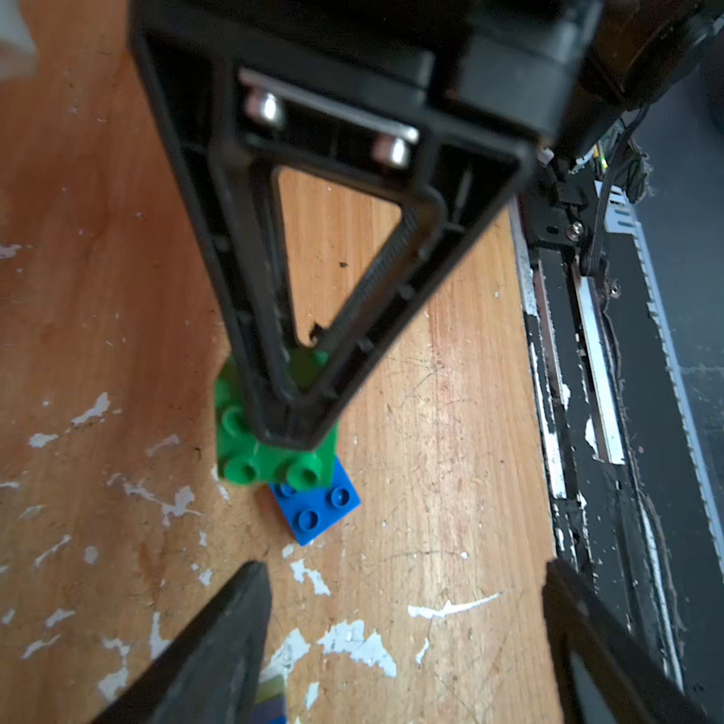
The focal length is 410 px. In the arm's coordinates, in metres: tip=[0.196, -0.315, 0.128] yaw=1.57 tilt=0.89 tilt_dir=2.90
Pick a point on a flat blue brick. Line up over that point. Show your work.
Flat blue brick: pixel (320, 508)
Spot straight below the gripper: (339, 552)
Offset right in the picture ≈ -0.012 m
Offset up in the picture ≈ 0.018 m
Picture right, in the arm's axes = (cos(yaw), sin(yaw)) = (cos(1.57), sin(1.57)) = (0.001, 1.000)
Picture up, in the arm's axes = (-sin(yaw), cos(yaw)) = (-1.000, 0.001)
Move = offset right × picture right + offset up × picture up = -0.012 × (0.001, 1.000) + 0.018 × (-1.000, 0.001) = (-0.018, -0.012) m
New position = tip + move = (0.196, -0.315) + (-0.018, -0.012) = (0.178, -0.327) m
Distance to move = √((-0.018)² + (-0.012)²) = 0.022 m
Already lined up (within 0.02 m)? 0.022 ≥ 0.02, so no
